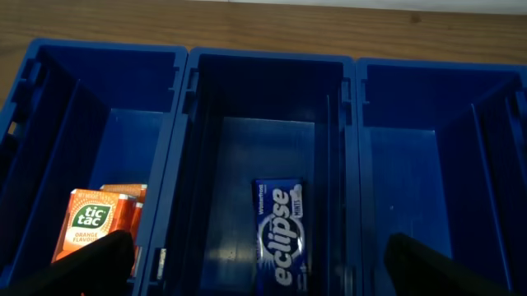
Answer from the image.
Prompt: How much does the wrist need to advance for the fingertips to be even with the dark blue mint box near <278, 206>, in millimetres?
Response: Around 72 millimetres to go.

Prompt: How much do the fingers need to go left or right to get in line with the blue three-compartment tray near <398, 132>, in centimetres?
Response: Something like 11 centimetres right.

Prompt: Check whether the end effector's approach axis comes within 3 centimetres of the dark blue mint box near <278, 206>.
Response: no

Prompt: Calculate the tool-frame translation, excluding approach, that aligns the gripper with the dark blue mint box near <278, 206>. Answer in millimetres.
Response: You'd move 10 millimetres right and 48 millimetres down.

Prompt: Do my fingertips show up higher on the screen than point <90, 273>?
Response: Yes.

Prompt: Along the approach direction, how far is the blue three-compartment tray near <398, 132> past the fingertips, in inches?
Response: About 5 inches.

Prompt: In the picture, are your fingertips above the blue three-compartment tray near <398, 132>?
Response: No.

